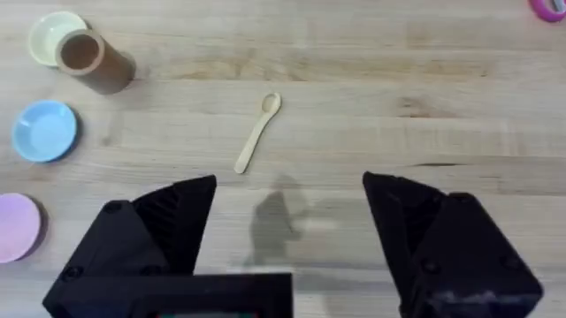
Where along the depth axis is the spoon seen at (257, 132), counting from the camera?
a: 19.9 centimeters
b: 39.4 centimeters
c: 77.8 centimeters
b
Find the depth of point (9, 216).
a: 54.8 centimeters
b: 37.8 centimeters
b
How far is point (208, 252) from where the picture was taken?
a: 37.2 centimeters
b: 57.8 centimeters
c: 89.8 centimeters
a
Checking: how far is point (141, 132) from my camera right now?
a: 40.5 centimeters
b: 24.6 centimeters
a
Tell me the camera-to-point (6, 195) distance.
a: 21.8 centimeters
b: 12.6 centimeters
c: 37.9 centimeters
c
